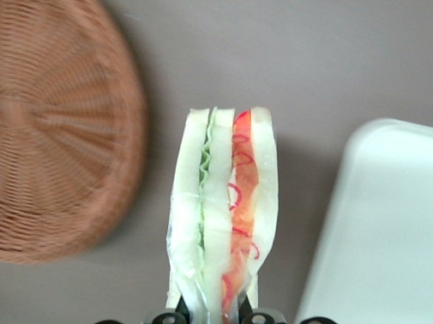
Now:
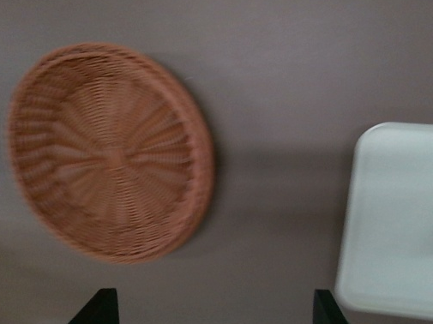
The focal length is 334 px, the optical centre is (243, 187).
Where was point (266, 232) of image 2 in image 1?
hidden
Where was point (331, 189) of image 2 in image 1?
[303, 199]
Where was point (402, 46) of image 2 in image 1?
[429, 14]
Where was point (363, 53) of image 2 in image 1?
[373, 16]
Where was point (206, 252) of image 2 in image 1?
[127, 259]
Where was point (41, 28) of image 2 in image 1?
out of view
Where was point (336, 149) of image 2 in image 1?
[317, 146]
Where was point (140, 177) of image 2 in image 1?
[47, 146]
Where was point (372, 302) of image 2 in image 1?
out of view
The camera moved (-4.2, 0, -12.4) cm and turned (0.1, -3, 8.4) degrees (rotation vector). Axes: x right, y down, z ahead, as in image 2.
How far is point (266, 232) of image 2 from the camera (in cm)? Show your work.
Match in image 1: hidden, so can't triangulate
Depth ~ 48.4 cm
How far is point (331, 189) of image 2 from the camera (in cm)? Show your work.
Match in image 1: (303, 199)
Lens distortion: small
Without the rotation = (303, 199) rotated by (-0.1, 3, -8.4) degrees = (322, 189)
Disparity in x = 322 - 331 = -9 px, too small to triangulate
Depth ~ 45.2 cm
